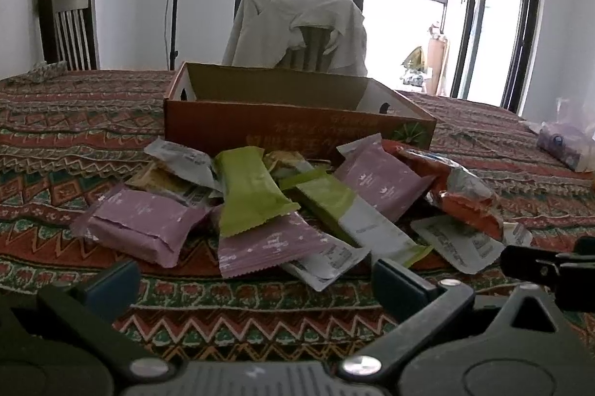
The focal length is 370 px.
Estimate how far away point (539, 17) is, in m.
2.084
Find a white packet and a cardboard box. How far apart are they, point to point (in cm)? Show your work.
White packet: at (193, 165), depth ≈ 32.9 cm
Cardboard box: at (217, 108), depth ≈ 38.4 cm
Difference in the image plane ≈ 6.4 cm
Depth difference = 38.4 − 32.9 = 5.5 cm
Total distance = √(difference in the image plane² + depth difference²) = √(6.4² + 5.5²) = 8.4 cm
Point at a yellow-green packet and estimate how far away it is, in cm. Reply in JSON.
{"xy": [255, 200], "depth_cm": 26.4}
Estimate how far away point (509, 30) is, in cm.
232.1
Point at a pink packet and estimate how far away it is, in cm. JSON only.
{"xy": [377, 176], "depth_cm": 34.7}
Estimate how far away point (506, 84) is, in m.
2.447
